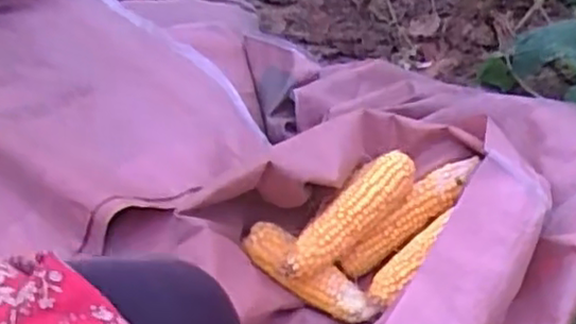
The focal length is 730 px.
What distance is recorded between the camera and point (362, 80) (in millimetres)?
919

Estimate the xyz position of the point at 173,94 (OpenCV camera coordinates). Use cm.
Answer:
(-14.4, -8.5, 95.5)

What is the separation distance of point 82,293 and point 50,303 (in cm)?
1.6

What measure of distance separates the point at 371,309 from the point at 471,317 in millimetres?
118

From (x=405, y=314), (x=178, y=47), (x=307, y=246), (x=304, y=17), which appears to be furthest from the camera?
(x=304, y=17)

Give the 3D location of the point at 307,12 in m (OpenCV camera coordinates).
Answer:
(0.035, -0.258, 1.291)

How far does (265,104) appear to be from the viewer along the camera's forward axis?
990 mm

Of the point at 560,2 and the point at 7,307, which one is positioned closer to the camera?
the point at 7,307

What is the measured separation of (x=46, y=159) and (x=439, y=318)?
17.50 inches

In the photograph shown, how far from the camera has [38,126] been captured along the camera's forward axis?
0.876 meters

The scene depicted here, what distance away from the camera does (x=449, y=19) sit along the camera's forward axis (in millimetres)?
1257

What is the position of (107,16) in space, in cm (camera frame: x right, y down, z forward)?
(-26.2, -21.1, 111.6)

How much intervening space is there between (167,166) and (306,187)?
0.161 meters

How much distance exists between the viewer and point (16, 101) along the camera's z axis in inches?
35.58

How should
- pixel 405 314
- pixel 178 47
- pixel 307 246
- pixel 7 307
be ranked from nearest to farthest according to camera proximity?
pixel 7 307 < pixel 405 314 < pixel 307 246 < pixel 178 47

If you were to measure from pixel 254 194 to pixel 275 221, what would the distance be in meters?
0.039

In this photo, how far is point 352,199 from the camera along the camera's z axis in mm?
755

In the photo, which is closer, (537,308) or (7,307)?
(7,307)

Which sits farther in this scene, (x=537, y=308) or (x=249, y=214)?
(x=249, y=214)

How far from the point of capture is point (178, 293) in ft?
1.349

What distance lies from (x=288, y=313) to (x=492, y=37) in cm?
74.6

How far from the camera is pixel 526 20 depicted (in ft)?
4.153

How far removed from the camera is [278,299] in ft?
2.396
